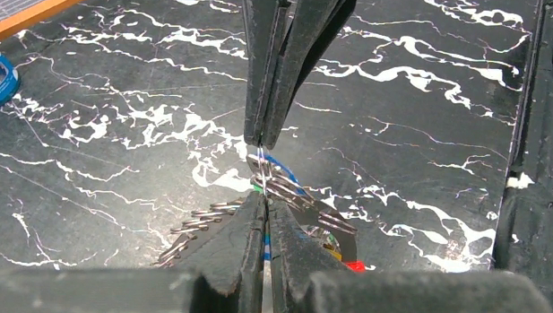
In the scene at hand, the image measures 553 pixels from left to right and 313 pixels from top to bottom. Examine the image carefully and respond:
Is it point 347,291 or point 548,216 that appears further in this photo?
point 548,216

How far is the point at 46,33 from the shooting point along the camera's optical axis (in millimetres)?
414

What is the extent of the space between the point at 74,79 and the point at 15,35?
0.387 feet

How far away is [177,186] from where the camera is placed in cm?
29.5

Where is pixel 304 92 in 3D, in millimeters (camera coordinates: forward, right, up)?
(336, 24, 55)

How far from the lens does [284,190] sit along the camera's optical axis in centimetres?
14.9

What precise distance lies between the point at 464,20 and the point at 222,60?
9.25 inches

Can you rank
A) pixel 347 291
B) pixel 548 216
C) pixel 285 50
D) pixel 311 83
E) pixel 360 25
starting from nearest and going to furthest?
pixel 347 291 → pixel 285 50 → pixel 548 216 → pixel 311 83 → pixel 360 25

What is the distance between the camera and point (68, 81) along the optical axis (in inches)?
14.56

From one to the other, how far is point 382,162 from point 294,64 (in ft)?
0.585

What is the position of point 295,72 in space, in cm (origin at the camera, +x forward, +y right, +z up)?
(13.5, 0.7, 2.9)

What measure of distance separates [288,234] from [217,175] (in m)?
0.204

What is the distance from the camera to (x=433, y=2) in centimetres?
38.9

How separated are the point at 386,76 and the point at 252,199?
24.5 centimetres

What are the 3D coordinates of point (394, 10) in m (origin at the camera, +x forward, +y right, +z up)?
(0.387, 0.118, 0.146)

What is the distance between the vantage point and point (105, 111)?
34.4 cm

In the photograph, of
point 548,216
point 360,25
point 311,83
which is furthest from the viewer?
point 360,25

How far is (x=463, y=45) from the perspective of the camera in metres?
0.352

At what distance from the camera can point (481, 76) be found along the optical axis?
330 millimetres

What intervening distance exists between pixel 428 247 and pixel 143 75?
0.285 m

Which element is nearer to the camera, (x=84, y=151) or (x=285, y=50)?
(x=285, y=50)

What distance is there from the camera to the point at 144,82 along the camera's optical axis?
0.360m
